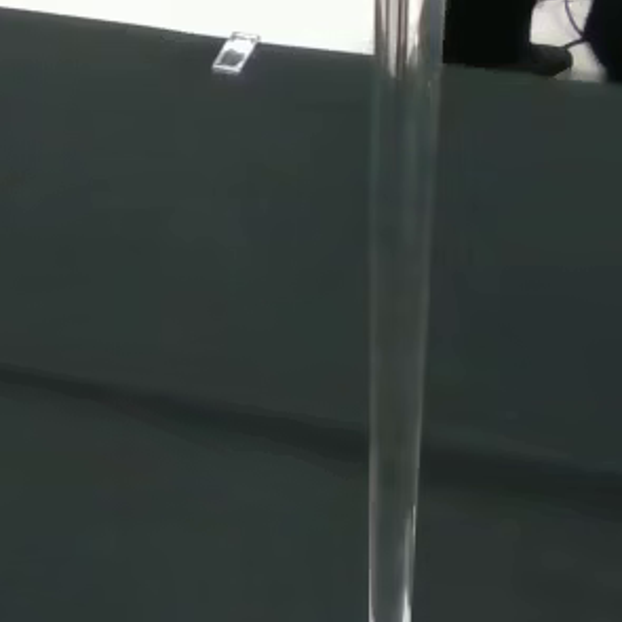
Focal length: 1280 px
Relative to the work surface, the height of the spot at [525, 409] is 0 millimeters.
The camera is 413 millimeters above the work surface.
